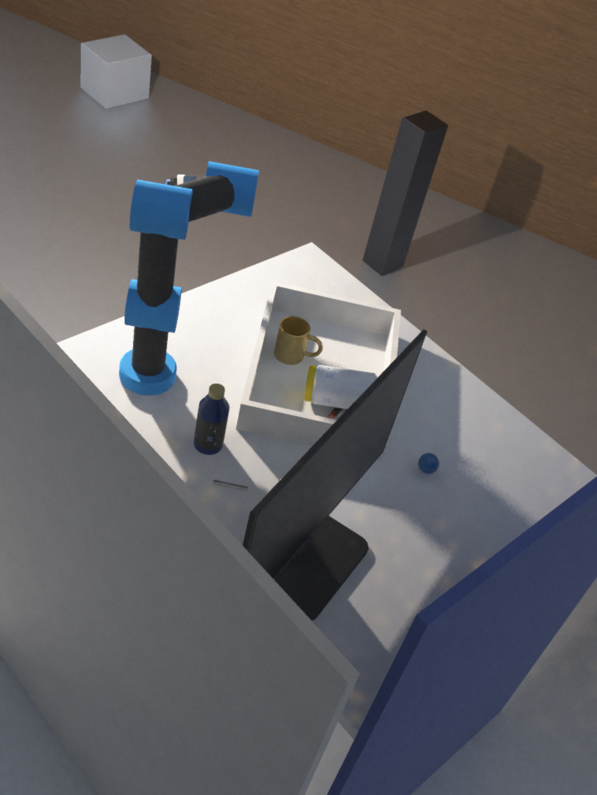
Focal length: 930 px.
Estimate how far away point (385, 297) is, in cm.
375.6
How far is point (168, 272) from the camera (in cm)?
171.0
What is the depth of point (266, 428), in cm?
186.5
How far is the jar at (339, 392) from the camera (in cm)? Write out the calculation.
Real size ≈ 8.1 cm
Endpoints: (337, 407), (343, 368)
Apparent size = sqrt((343 - 337)^2 + (407 - 368)^2) = 39 px
Distance = focal length * real size / apparent size = 930 * 8.1 / 39 = 193.2 cm
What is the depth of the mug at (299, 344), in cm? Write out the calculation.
Real size ≈ 9.8 cm
Endpoints: (295, 364), (304, 320)
Apparent size = sqrt((304 - 295)^2 + (364 - 320)^2) = 45 px
Distance = focal length * real size / apparent size = 930 * 9.8 / 45 = 202.5 cm
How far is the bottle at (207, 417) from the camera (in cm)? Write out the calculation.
Real size ≈ 5.5 cm
Endpoints: (197, 416), (226, 421)
Apparent size = sqrt((226 - 197)^2 + (421 - 416)^2) = 29 px
Distance = focal length * real size / apparent size = 930 * 5.5 / 29 = 176.4 cm
